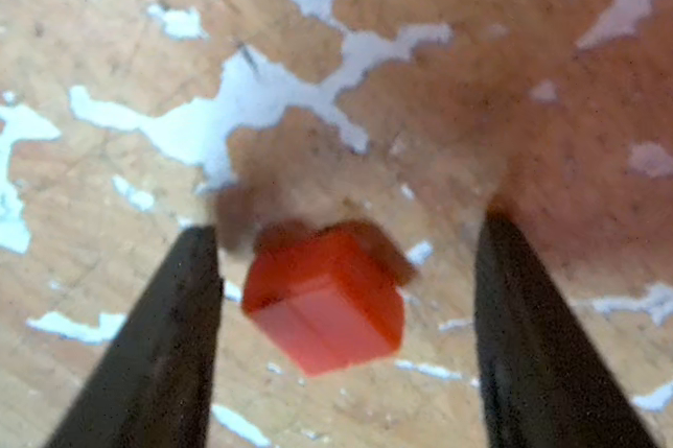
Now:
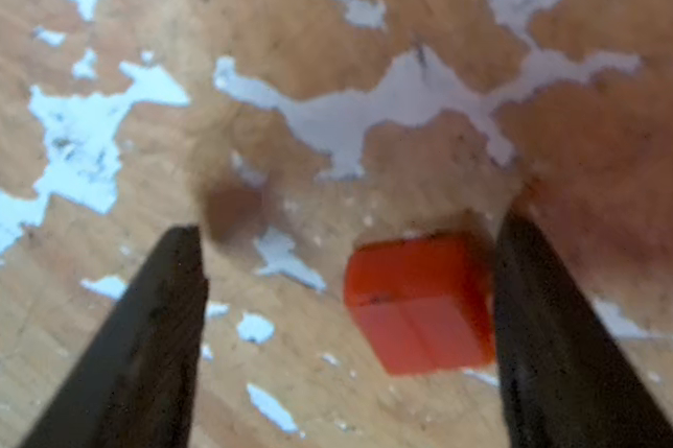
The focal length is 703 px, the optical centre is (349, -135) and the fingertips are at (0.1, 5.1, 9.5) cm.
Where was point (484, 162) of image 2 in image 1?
[343, 152]
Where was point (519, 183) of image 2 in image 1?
[384, 167]
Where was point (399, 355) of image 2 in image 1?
[309, 355]
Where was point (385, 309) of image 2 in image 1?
[278, 310]
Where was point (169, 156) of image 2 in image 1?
[61, 189]
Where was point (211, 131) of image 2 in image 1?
[89, 159]
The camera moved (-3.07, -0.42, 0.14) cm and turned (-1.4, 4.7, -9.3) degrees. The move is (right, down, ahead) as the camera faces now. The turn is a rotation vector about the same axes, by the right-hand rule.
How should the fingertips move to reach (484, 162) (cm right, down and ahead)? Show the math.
In image 1: (343, 152)
Lens distortion: small
With the camera's turn undone = (343, 152) rotated by (1.4, -4.7, 9.3) degrees = (241, 125)
Parallax in x = 241 - 484 = -243 px
Pixels from centre = 241 - 349 = -108 px
Depth = (focal length * move right - pixels from centre * move ahead) / parallax = (703 * (-3.07) - (-108) * 0.14) / (-243) = (-2158.21 - (-15.12)) / (-243) = -2143.09 / (-243) = 8.8 cm
Right of the camera ≈ 1.7 cm
Down from the camera ≈ 3.5 cm
From the fingertips = (right, down, depth) - fingertips = (1.7, 3.5, 8.8) - (0.1, 5.1, 9.5) = (1.6, -1.6, -0.7) cm
Would the fingertips close on that exact spot? maybe
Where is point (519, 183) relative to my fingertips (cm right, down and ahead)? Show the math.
In image 1: (384, 167)
Lens distortion: small
With the camera's turn undone = (384, 167) rotated by (1.4, -4.7, 9.3) degrees = (279, 145)
Parallax in x = 279 - 519 = -240 px
Pixels from centre = 279 - 349 = -70 px
Depth = (focal length * move right - pixels from centre * move ahead) / parallax = (703 * (-3.07) - (-70) * 0.14) / (-240) = (-2158.21 - (-9.8)) / (-240) = -2148.41 / (-240) = 9.0 cm
Right of the camera ≈ 2.2 cm
Down from the camera ≈ 3.8 cm
From the fingertips = (right, down, depth) - fingertips = (2.2, 3.8, 9.0) - (0.1, 5.1, 9.5) = (2.1, -1.3, -0.5) cm
Would the fingertips close on that exact spot? maybe
